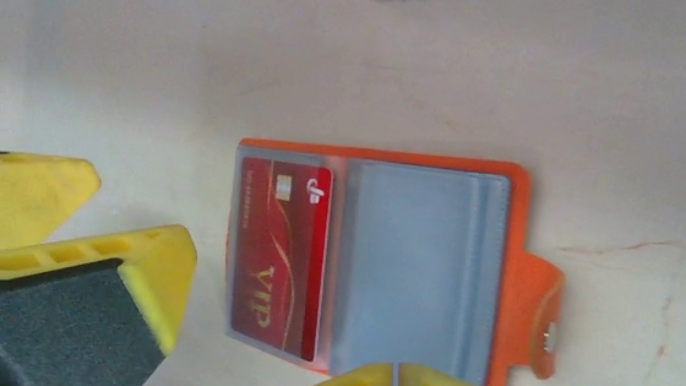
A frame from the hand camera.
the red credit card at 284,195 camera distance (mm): 214
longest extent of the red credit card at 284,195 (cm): 8.5
